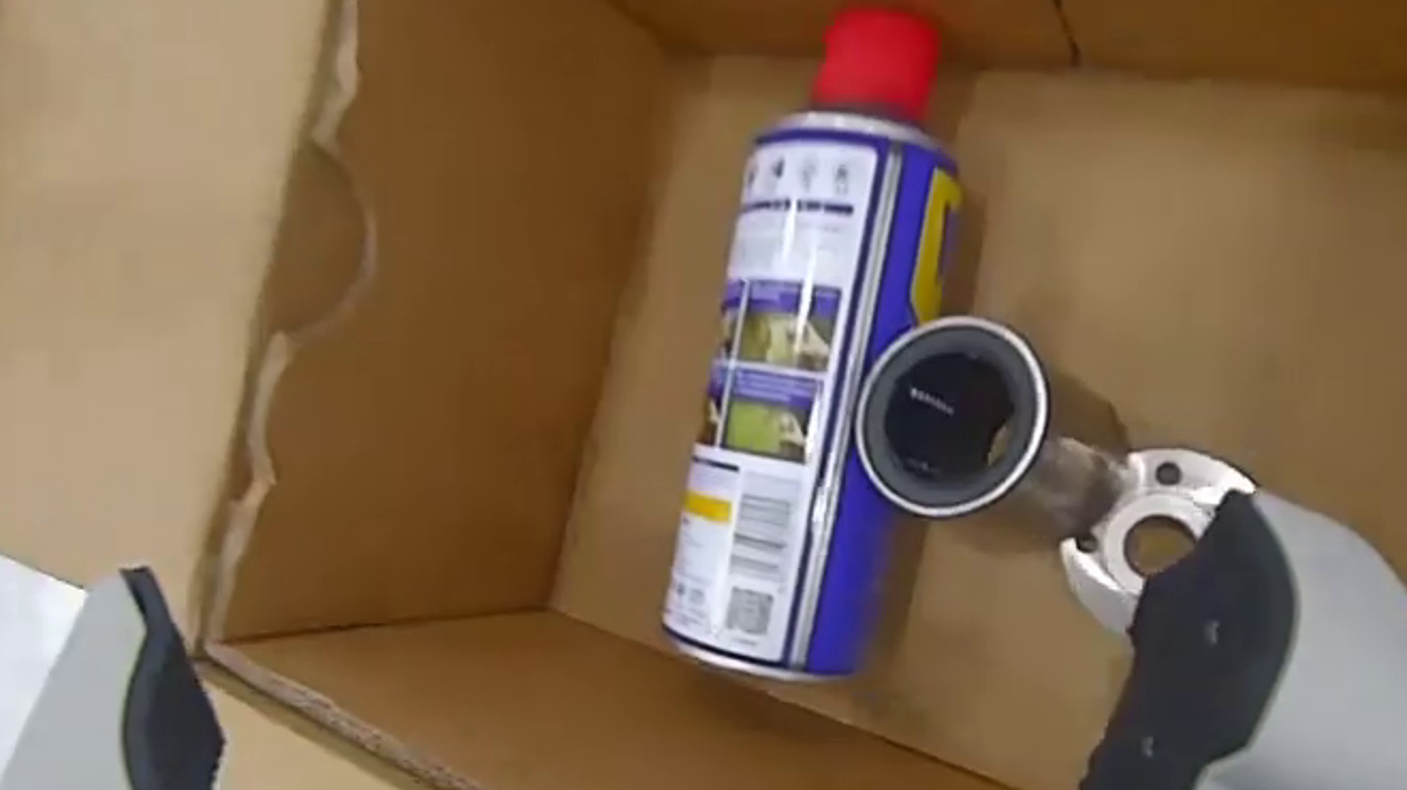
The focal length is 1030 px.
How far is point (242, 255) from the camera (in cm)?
26.5
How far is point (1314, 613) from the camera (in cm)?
8.4
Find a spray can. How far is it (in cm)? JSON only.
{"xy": [784, 534], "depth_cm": 28.7}
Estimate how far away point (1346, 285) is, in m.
0.275
